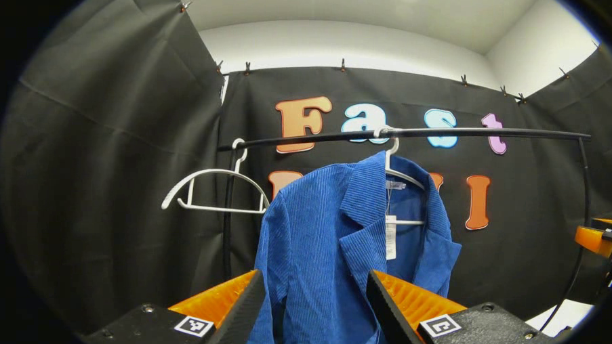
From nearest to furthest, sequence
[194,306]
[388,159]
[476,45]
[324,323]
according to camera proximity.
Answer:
1. [194,306]
2. [324,323]
3. [388,159]
4. [476,45]

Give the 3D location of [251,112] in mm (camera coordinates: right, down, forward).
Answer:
(-280, -348, 1047)

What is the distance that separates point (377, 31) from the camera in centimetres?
173.1

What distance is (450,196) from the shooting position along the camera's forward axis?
31.18 inches

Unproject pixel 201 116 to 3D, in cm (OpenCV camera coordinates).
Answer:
(-47.9, -28.9, 87.8)

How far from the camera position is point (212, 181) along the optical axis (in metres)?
0.939

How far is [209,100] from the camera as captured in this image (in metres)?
0.941

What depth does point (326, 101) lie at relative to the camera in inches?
39.59

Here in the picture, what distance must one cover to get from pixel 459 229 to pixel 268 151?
96.7 centimetres

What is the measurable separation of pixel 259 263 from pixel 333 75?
1.110m

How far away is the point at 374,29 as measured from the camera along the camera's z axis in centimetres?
173.5

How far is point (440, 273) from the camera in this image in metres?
0.317

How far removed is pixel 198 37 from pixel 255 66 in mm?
476

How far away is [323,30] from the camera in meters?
1.751

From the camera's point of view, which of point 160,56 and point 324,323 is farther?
point 160,56

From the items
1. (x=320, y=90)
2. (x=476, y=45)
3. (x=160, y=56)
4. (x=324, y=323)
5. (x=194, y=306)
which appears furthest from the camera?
(x=476, y=45)

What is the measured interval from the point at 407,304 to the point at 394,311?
12 millimetres

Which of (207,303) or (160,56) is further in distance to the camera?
(160,56)

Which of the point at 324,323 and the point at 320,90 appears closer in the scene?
the point at 324,323

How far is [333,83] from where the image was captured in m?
1.041

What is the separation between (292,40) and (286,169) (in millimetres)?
1658

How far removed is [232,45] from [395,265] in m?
2.390

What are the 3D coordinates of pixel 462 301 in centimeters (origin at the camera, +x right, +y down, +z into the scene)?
(73.7, 70.9, 64.4)
